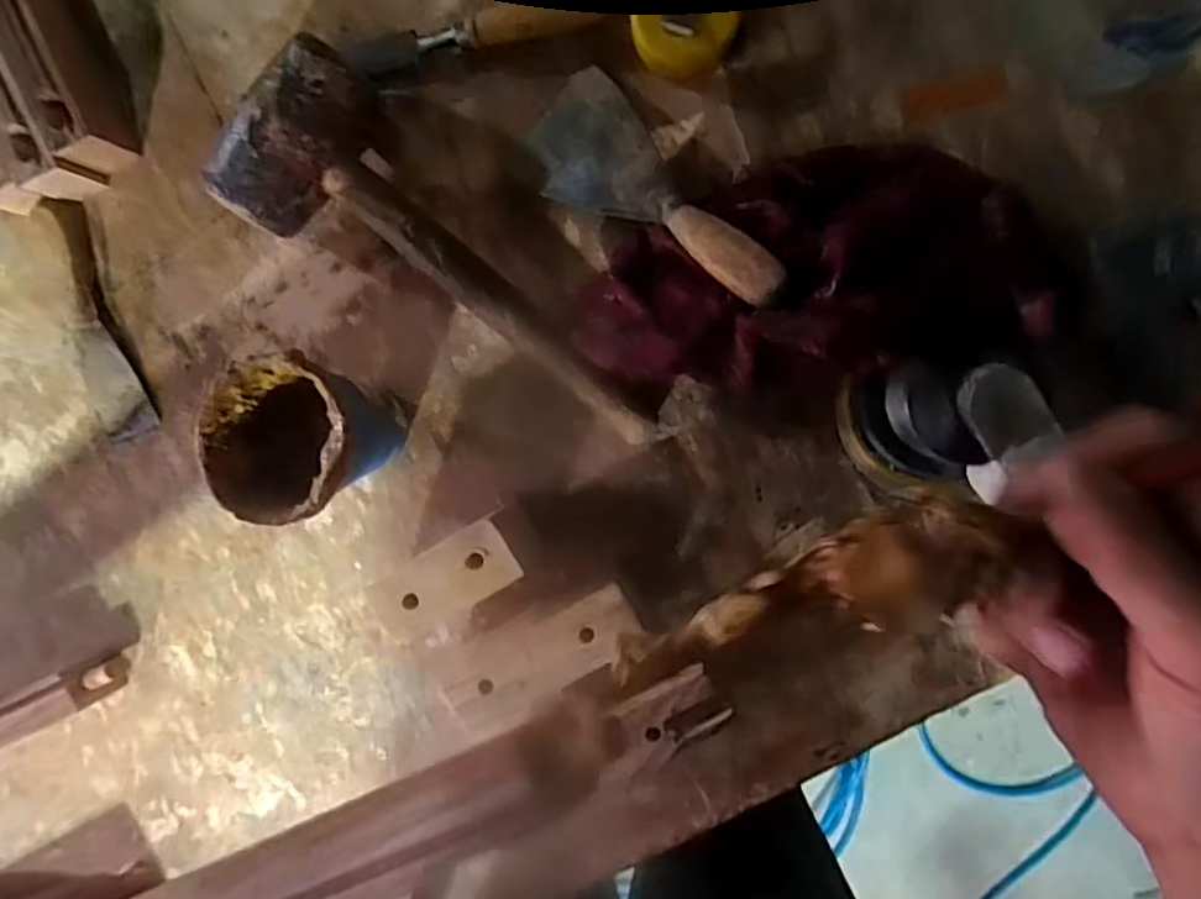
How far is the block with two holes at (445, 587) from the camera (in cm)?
42.4
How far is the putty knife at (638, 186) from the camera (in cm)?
42.6
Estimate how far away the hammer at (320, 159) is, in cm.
44.8
